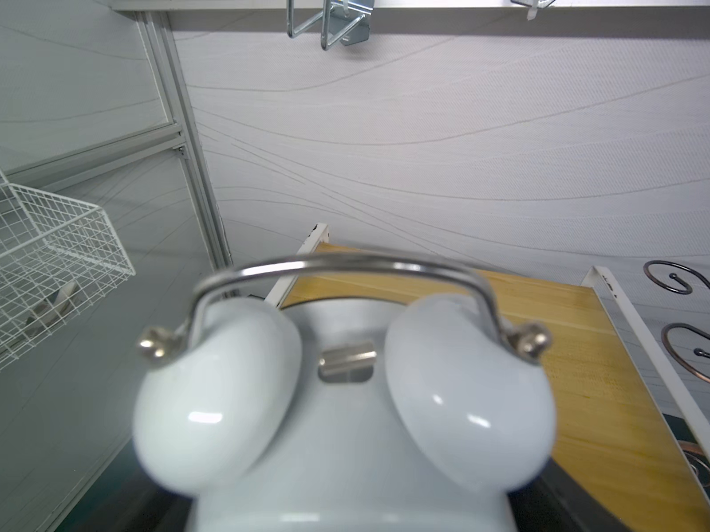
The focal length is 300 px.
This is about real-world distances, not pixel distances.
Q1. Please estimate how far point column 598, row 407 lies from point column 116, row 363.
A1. 0.643 m

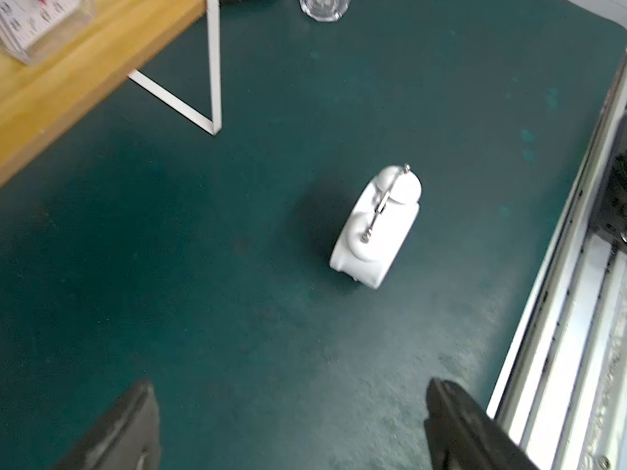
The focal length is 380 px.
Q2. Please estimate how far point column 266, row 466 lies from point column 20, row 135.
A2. 0.274 m

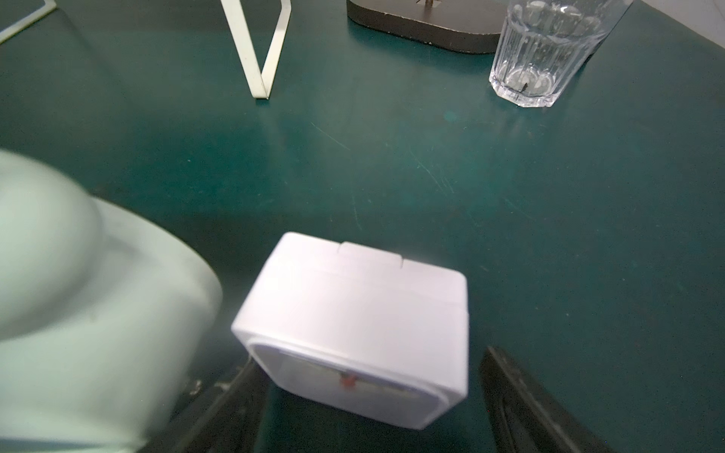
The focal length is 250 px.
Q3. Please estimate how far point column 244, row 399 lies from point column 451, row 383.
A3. 0.066 m

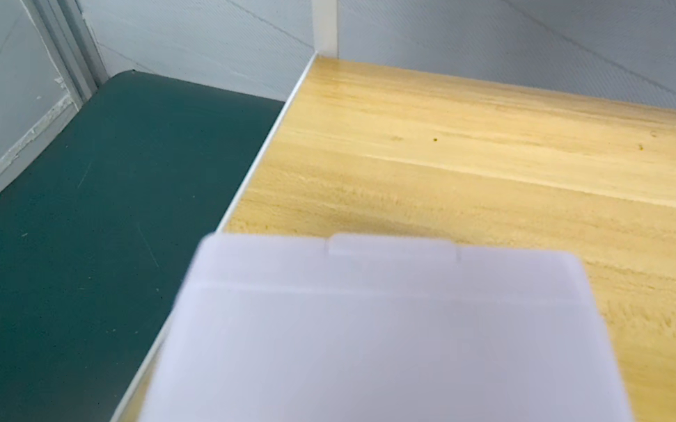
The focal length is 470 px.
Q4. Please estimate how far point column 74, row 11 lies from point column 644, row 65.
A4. 0.510 m

